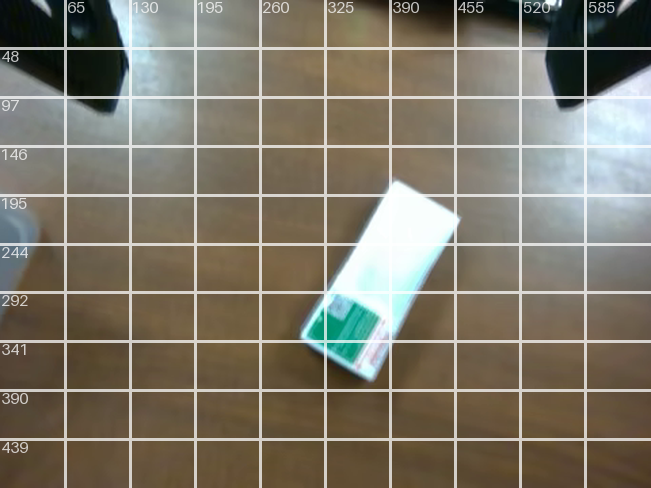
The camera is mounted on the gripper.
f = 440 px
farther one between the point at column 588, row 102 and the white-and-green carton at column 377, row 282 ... The point at column 588, row 102
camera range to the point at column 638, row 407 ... 301 millimeters
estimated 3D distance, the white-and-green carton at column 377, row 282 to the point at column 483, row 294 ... 87 millimeters
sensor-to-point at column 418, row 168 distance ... 331 millimeters
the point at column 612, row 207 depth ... 331 millimeters
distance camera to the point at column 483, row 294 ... 313 millimeters
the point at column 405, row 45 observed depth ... 353 millimeters
